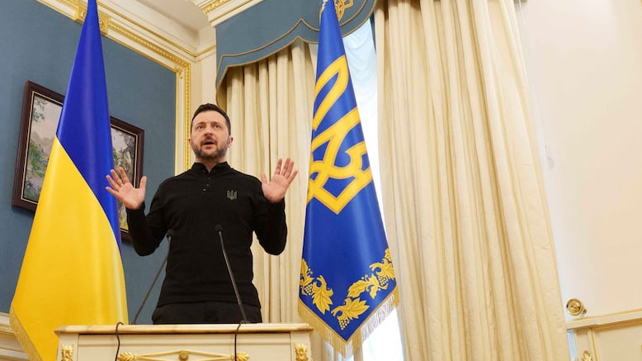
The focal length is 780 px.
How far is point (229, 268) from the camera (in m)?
2.660
